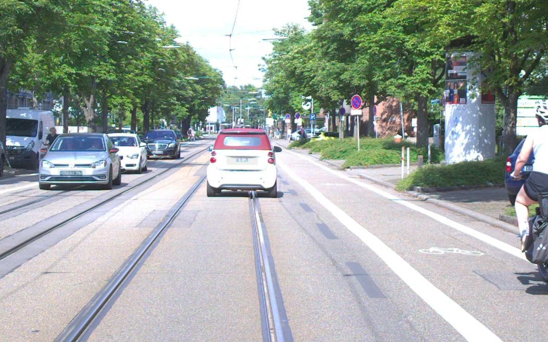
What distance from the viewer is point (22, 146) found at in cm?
5016

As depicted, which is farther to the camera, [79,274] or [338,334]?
[79,274]

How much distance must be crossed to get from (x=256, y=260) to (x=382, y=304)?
3631 mm

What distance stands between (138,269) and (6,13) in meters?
30.2

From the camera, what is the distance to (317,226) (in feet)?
65.3

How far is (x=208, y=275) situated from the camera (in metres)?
13.3

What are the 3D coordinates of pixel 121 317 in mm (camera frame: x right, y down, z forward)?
(-1226, 1171, 10191)

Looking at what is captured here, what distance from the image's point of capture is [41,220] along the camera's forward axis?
20.4 metres

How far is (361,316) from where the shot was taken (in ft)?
34.5

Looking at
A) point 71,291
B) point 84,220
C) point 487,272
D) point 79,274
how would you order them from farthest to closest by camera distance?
point 84,220 → point 487,272 → point 79,274 → point 71,291

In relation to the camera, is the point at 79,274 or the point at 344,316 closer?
the point at 344,316

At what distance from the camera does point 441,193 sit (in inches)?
1227

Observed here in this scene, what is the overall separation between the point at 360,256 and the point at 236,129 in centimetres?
1316

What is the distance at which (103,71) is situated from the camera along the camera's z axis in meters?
73.8

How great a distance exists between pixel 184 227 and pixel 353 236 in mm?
2706

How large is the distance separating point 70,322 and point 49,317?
25 cm

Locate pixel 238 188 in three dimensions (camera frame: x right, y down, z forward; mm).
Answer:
(-767, 373, 27637)

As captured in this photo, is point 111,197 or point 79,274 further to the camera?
point 111,197

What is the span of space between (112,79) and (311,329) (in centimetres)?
7013

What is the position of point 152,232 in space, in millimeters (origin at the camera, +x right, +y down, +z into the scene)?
(-1766, 885, 18426)

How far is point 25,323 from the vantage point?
385 inches

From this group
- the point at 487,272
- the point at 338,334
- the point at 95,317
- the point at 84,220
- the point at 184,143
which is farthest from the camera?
the point at 184,143

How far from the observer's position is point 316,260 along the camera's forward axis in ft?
48.3
